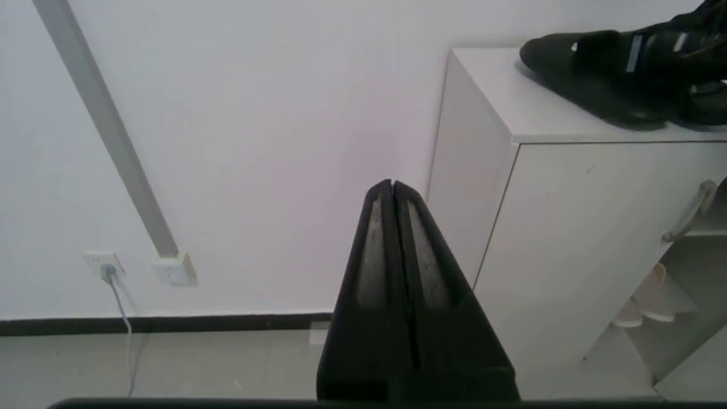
What's the camera's distance to the surface at (300, 288)? Roughly is fine.
=> ~98 cm
Is the surface at (83, 358) or is the surface at (126, 195) the farther one from the camera?
=> The surface at (83, 358)
What is the depth value of the surface at (100, 244)? Roughly is fine.
=> ~85 cm
From where the camera sits, does the surface at (609, 107) lie nearer than the surface at (126, 155)?
=> Yes
Range to the surface at (86, 89)? Roughly is fine.
=> ~62 cm
